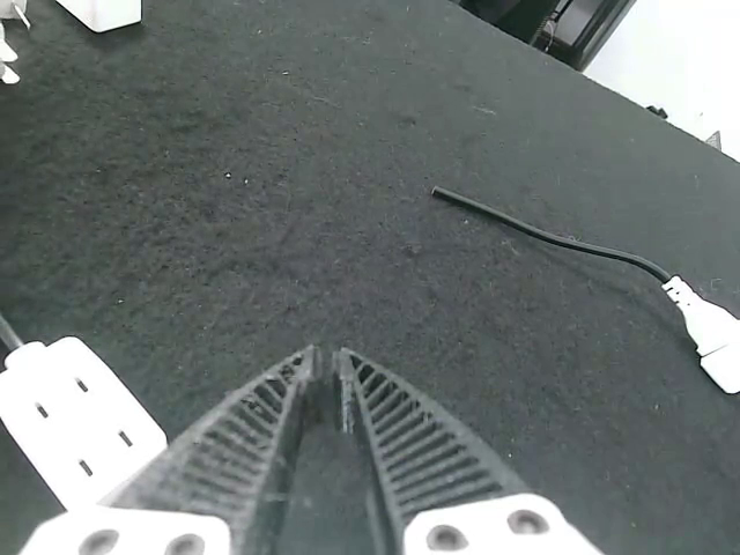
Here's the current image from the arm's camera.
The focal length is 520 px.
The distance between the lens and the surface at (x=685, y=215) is 34.0 centimeters.
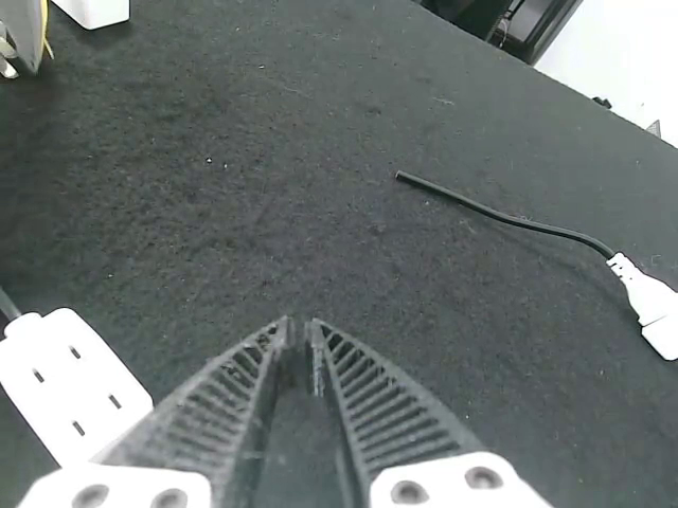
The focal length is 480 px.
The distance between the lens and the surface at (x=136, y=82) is 26.1 centimeters.
